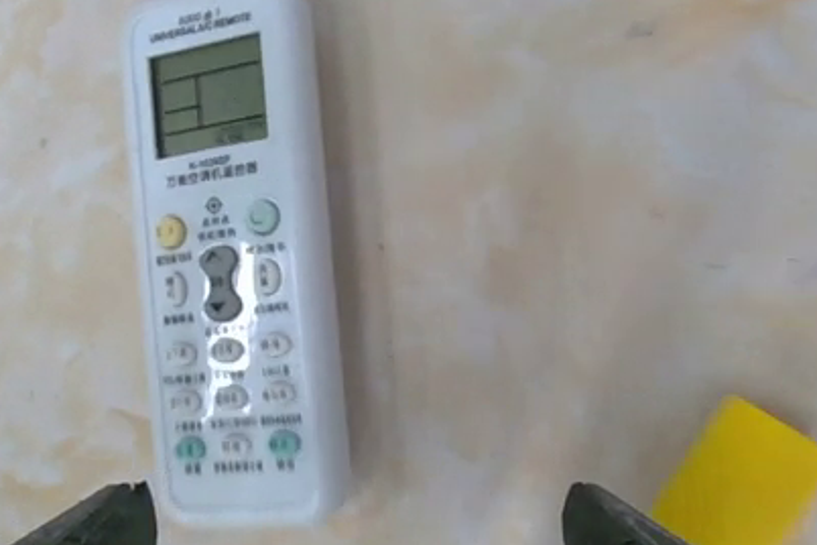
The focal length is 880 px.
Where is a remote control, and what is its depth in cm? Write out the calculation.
Location: (222, 123)
Opposite edges: (141, 259), (330, 243)
Size in pixels = sqrt((330 - 141)**2 + (259 - 243)**2) = 190 px
Actual size ~ 4.8 cm
Distance from the camera = focal length * actual size / size in pixels = 880 * 4.8 / 190 = 22.2 cm
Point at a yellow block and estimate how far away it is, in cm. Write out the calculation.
Location: (755, 472)
Opposite edges: (689, 450), (799, 524)
Size in pixels = sqrt((799 - 689)**2 + (524 - 450)**2) = 133 px
Actual size ~ 2.6 cm
Distance from the camera = focal length * actual size / size in pixels = 880 * 2.6 / 133 = 17.2 cm
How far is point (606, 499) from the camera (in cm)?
13.4
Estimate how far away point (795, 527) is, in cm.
17.7
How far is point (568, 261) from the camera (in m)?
0.205
